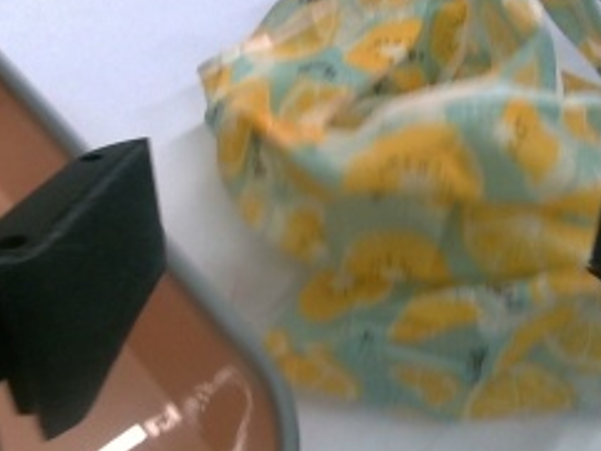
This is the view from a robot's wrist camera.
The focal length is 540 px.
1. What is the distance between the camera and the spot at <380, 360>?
21.8 cm
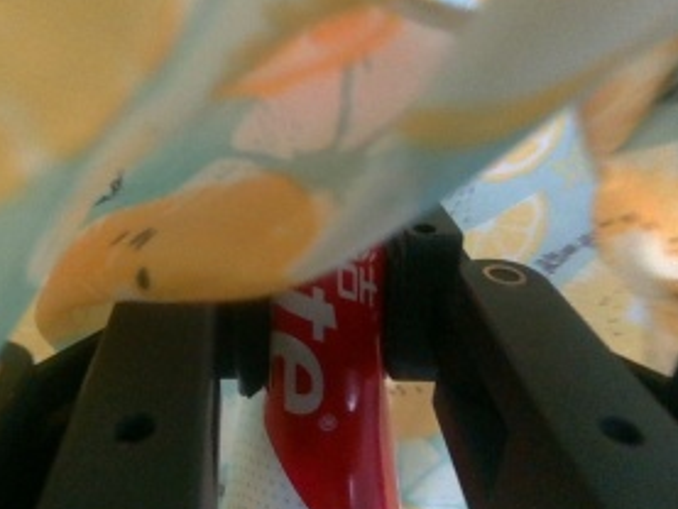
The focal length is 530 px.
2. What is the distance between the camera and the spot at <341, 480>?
8.4 cm
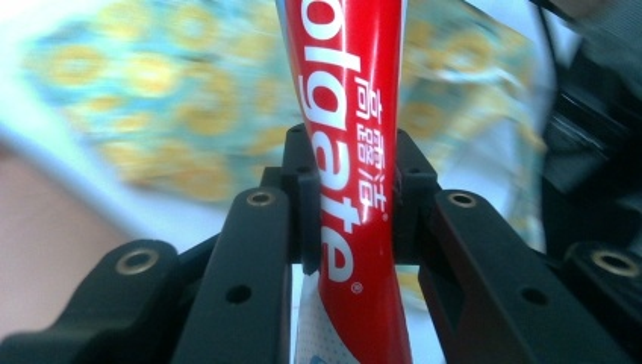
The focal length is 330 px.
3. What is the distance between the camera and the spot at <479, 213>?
7.6 cm
